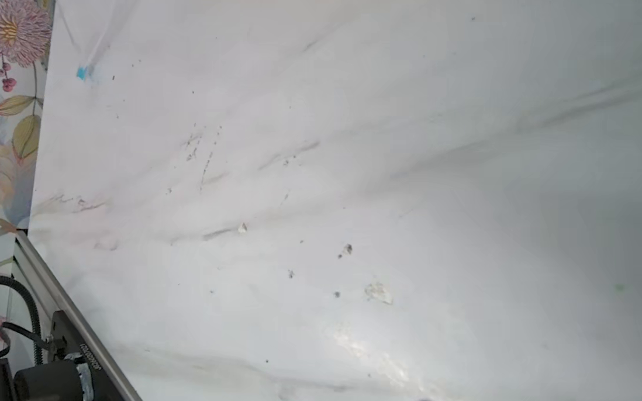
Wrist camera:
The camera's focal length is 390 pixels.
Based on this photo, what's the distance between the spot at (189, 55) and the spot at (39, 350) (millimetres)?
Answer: approximately 407 millimetres
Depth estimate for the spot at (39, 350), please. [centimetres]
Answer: approximately 42.8 centimetres
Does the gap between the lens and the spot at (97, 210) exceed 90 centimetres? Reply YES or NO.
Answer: NO
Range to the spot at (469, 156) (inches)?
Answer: approximately 7.0 inches
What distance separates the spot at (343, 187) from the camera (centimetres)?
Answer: approximately 20.8 centimetres
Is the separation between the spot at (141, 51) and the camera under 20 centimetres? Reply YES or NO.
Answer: NO
